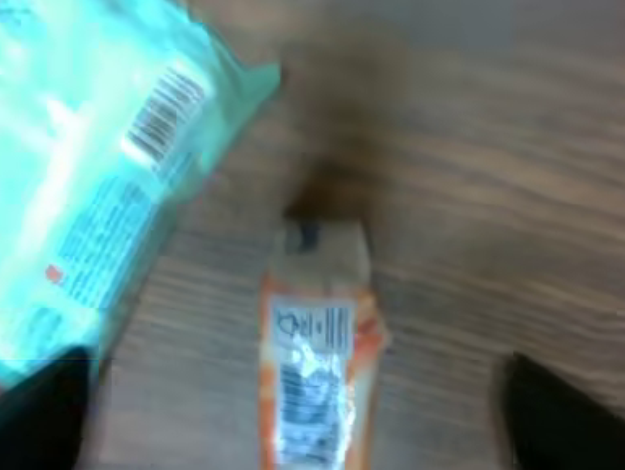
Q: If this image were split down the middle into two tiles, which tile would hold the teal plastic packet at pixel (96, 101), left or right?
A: left
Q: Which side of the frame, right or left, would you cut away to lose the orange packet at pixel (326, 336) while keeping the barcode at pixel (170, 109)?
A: right
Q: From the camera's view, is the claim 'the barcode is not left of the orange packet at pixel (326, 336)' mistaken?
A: yes
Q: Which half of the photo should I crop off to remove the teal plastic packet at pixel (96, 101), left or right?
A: left
